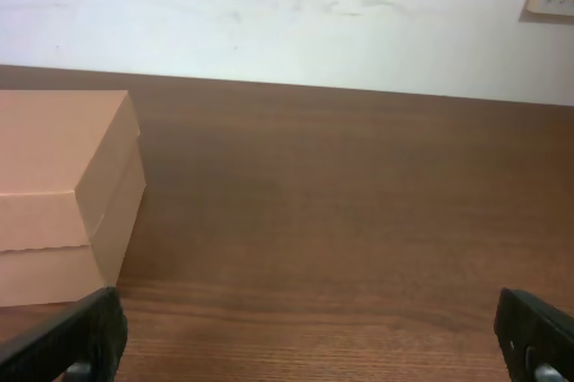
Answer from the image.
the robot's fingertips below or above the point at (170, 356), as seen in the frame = above
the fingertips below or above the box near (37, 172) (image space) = below
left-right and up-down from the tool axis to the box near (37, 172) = 16 cm left, 3 cm down
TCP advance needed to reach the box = 13 cm
